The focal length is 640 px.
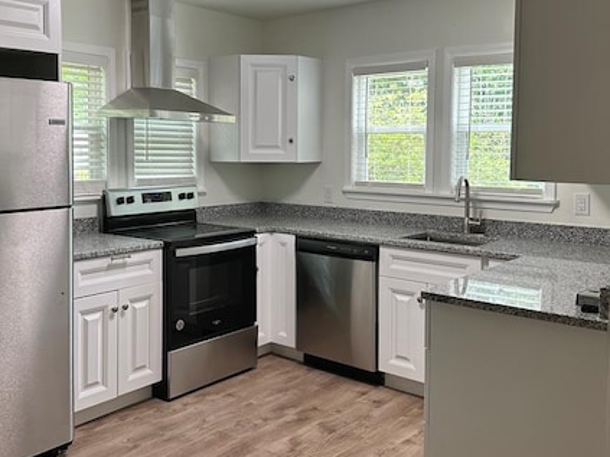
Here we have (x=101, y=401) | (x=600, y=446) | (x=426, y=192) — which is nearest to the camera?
(x=600, y=446)

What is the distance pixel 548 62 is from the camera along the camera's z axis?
83.5 inches

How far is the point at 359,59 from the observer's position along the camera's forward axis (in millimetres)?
4360

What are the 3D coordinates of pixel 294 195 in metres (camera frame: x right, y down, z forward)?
(-0.08, -0.26, 4.84)

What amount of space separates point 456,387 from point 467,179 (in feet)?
6.39

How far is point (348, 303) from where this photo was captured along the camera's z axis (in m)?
3.91

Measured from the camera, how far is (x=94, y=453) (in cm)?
301

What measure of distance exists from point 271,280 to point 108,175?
4.09ft

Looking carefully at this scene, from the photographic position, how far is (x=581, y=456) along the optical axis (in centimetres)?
204

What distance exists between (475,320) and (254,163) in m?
2.98

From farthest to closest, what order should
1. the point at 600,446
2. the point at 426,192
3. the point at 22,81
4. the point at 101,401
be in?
the point at 426,192
the point at 101,401
the point at 22,81
the point at 600,446

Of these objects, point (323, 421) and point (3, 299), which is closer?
point (3, 299)

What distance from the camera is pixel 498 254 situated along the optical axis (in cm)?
326

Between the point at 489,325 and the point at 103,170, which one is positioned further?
the point at 103,170

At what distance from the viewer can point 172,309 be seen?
3567 mm

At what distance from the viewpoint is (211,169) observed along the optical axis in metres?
4.57

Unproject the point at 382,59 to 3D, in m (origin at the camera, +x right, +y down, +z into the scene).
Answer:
(0.52, -1.14, 4.25)

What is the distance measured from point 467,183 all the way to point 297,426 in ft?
5.69

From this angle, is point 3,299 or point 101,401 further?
point 101,401

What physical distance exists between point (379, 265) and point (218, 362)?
44.7 inches

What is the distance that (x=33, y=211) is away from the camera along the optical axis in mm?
2648

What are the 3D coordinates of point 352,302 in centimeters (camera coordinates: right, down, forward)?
(28, 44, 389)

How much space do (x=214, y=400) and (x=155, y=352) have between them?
0.44 m
